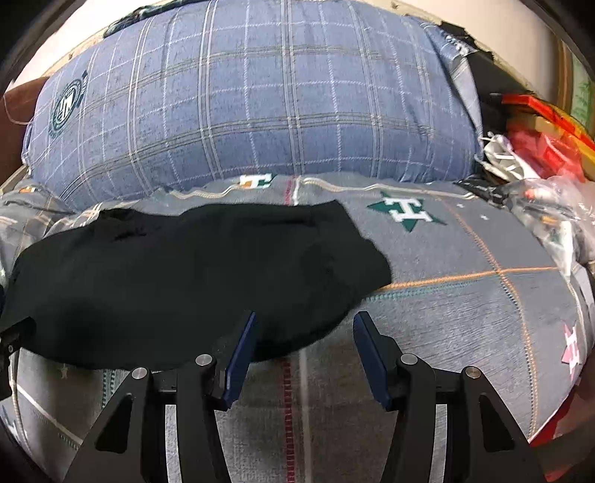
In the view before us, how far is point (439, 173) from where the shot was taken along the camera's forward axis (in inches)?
17.99

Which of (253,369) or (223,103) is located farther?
(223,103)

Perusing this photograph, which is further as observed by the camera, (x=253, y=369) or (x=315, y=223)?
(x=315, y=223)

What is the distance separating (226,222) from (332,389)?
164 mm

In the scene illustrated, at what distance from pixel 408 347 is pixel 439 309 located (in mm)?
49

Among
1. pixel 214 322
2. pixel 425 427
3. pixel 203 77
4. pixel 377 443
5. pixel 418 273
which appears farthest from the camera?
pixel 203 77

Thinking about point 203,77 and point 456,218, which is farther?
point 203,77

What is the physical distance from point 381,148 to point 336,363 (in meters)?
0.41

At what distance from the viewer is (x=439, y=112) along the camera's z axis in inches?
15.45

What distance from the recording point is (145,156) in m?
0.36

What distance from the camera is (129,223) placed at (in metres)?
0.23

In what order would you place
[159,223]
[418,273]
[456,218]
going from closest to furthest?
1. [418,273]
2. [159,223]
3. [456,218]

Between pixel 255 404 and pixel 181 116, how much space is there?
0.45 meters

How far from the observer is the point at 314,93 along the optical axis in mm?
359

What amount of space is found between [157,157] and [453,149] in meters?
0.65

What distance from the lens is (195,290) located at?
0.17m

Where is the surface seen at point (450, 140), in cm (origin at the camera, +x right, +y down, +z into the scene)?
(35.8, -24.8, 41.8)

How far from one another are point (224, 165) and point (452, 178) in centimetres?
52.5

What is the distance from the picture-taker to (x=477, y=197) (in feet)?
1.18

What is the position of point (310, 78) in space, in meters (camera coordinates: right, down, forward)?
(0.022, -0.304, 0.349)

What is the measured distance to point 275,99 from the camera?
0.36 metres

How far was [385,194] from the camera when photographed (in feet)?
1.05

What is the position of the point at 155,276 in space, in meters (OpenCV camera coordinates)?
(-0.125, 0.028, 0.173)
